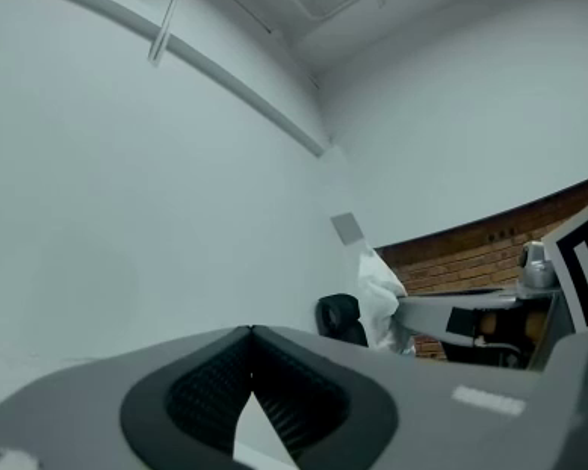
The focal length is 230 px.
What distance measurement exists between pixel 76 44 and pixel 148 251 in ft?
2.27

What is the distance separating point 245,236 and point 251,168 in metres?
0.32

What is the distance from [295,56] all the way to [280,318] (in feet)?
7.05

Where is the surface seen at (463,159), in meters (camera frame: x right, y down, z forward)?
(1.068, -0.444, 1.251)

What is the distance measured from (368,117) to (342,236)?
3.174 feet

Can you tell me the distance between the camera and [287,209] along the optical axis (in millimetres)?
1087

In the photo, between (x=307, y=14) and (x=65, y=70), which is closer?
(x=65, y=70)

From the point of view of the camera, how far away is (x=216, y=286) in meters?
0.65

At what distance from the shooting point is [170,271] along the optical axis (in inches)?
20.91

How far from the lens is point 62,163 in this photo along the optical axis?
338 millimetres

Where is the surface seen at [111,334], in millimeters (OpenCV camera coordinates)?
(-380, 225, 374)

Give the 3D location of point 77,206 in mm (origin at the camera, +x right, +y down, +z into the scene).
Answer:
(-468, -57, 361)

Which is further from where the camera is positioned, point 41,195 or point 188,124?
point 188,124

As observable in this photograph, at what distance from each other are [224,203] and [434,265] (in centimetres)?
135.2

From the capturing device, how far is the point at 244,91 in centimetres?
98.6

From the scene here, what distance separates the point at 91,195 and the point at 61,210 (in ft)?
0.26

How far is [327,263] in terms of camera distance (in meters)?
1.29

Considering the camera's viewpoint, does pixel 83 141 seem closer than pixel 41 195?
No

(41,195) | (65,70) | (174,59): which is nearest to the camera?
(41,195)

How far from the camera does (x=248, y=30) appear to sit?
1.19 meters

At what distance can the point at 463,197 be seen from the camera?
1238mm

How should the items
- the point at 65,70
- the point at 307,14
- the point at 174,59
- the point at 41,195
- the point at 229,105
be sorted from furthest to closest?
the point at 307,14 → the point at 229,105 → the point at 174,59 → the point at 65,70 → the point at 41,195

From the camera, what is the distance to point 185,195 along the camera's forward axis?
62.1 centimetres
